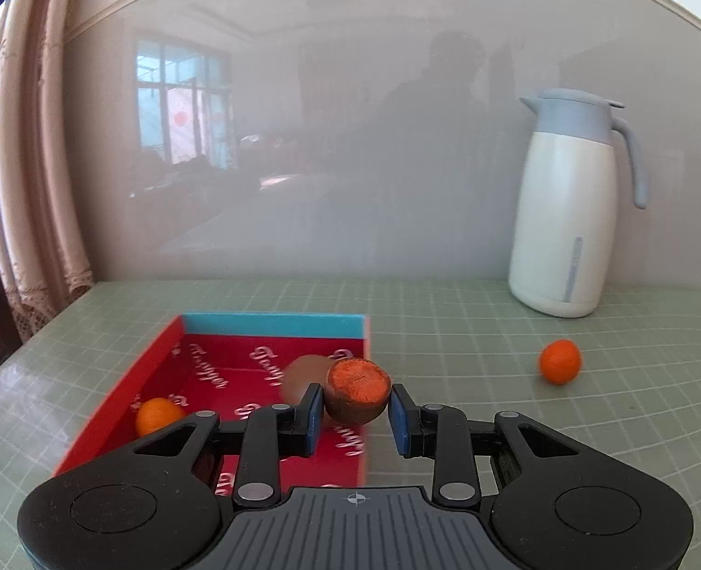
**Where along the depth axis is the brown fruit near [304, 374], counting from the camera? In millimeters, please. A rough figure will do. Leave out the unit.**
224

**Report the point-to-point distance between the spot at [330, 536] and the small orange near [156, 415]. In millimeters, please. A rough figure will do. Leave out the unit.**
196

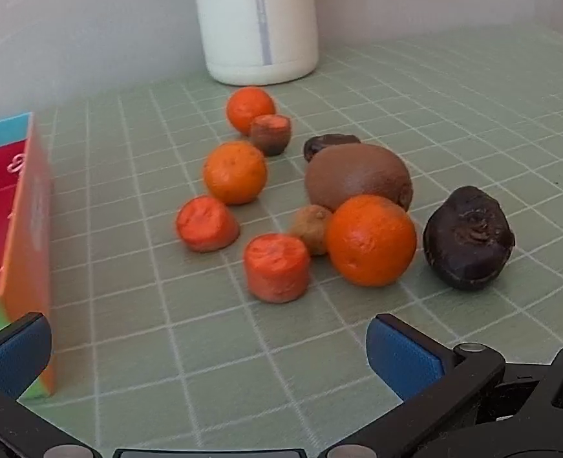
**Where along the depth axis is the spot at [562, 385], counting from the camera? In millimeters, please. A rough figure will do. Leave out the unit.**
80

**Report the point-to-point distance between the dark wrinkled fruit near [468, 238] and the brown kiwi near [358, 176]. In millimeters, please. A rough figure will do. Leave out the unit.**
63

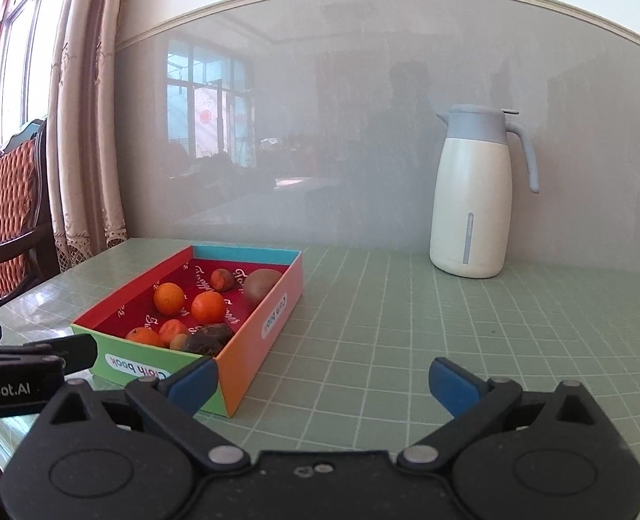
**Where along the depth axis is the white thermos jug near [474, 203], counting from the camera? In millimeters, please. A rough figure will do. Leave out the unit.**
433

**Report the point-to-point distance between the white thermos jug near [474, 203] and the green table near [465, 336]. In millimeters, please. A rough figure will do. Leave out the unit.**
208

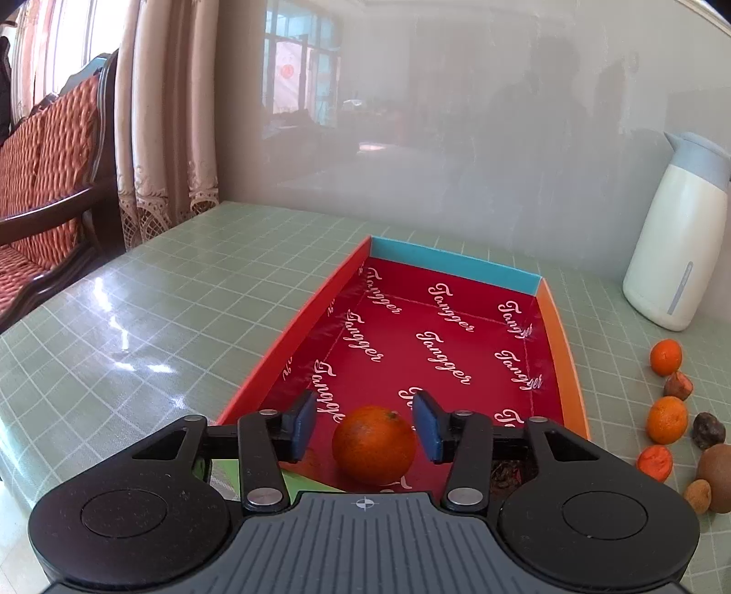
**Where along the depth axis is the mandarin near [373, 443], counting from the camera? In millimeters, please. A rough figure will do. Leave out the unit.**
142

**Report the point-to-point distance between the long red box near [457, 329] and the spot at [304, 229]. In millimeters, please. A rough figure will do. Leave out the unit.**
274

